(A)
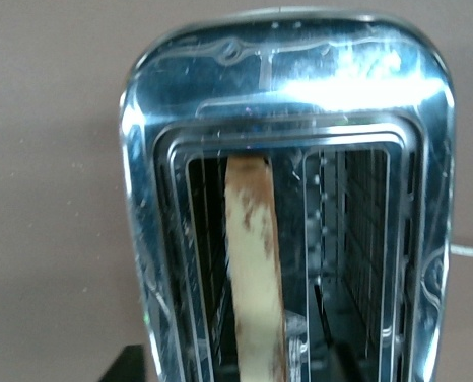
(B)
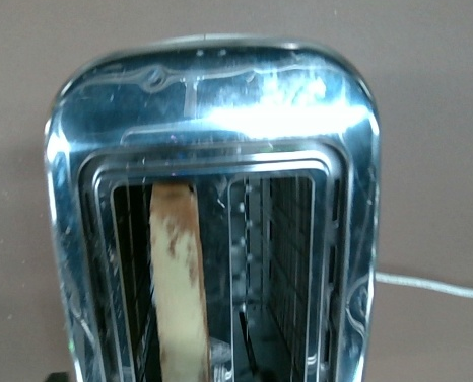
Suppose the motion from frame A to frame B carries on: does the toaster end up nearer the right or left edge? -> left
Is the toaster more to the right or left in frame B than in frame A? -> left
